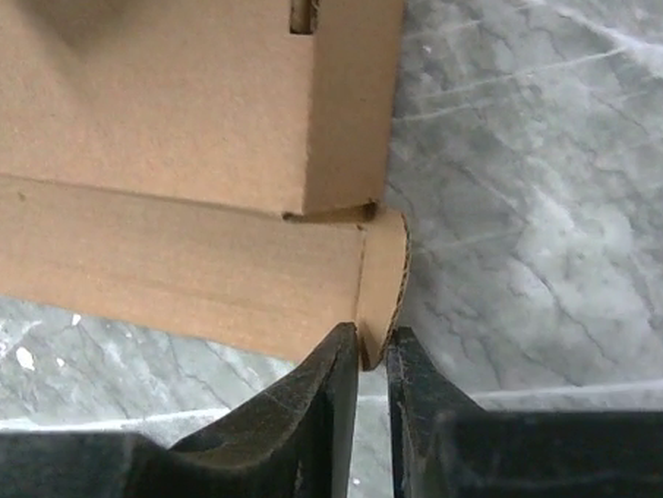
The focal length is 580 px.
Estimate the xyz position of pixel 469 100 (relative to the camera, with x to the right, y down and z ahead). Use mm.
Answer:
(34, -36, 140)

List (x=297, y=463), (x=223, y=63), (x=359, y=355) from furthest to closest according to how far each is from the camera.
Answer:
(x=359, y=355) → (x=223, y=63) → (x=297, y=463)

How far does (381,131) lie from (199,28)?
46 mm

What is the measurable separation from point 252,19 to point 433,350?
0.307 ft

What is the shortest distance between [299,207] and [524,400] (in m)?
0.084

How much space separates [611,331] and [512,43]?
0.242ft

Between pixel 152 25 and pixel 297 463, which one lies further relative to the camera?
pixel 152 25

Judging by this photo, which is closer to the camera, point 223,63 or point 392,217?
point 223,63

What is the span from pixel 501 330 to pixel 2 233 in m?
0.161

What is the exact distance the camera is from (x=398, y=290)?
0.149 m

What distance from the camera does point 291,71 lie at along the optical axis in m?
0.098

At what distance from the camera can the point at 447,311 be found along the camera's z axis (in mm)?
149

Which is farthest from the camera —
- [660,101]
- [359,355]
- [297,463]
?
[359,355]

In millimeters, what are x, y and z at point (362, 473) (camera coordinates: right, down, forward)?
(9, 66, 166)

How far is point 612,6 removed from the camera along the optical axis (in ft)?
0.409

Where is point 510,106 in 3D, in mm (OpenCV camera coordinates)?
(43, -35, 136)

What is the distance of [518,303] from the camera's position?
0.142m

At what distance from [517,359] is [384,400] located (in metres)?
0.039

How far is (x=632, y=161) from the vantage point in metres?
0.127

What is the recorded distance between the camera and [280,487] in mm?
63

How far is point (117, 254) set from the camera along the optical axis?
0.594 ft

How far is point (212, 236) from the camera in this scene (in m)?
0.168
